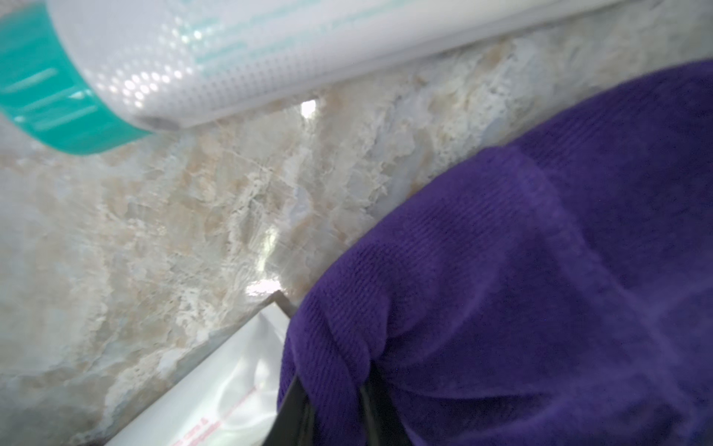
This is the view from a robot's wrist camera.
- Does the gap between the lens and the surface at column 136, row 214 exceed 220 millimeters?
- no
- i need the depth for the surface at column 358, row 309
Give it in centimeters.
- about 7.9 centimeters
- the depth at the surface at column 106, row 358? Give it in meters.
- about 0.113 meters
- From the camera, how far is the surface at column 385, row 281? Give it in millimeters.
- about 83 millimeters
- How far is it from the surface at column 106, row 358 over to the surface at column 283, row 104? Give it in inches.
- about 5.2 inches
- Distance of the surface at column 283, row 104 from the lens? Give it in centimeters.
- about 7.9 centimeters
